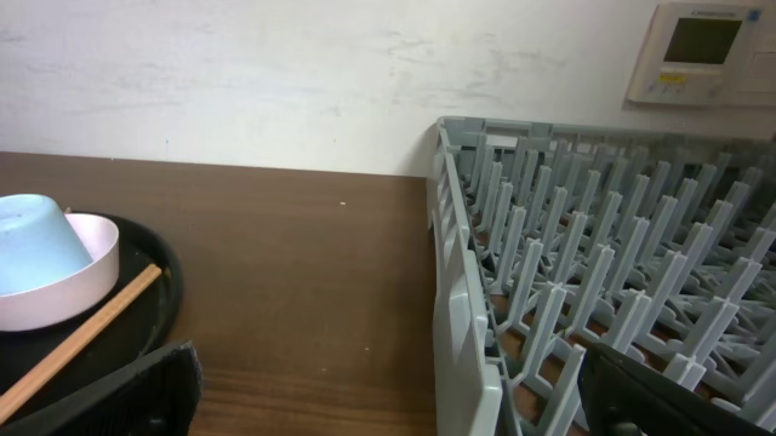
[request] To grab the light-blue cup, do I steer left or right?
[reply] left
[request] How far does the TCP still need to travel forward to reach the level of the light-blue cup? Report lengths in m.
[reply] Around 0.190 meters to go.
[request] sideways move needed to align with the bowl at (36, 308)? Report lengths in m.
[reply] Maybe 0.266 meters to the left.
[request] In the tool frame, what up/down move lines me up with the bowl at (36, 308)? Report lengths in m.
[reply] It's 0.116 meters down.
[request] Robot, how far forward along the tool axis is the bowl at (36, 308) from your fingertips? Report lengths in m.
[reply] 0.167 meters ahead.
